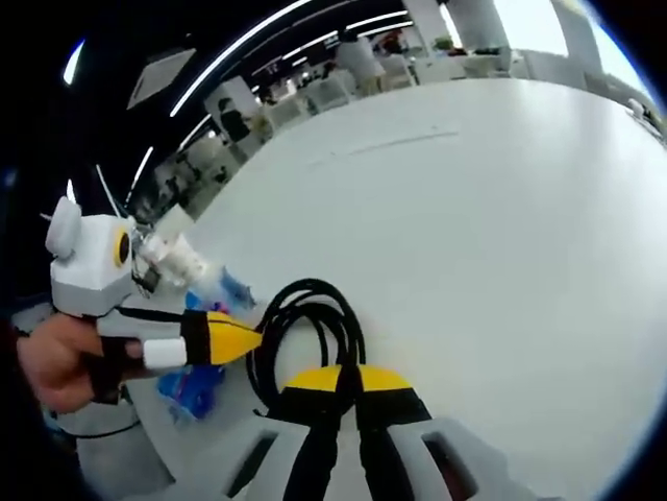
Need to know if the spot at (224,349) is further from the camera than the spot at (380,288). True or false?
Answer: false
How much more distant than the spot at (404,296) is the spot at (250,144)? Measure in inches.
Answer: approximately 106.8 in
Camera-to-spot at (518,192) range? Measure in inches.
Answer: approximately 6.3 in
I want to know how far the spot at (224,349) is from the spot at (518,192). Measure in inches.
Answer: approximately 11.3 in
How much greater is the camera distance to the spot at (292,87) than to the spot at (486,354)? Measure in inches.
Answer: approximately 91.7 in
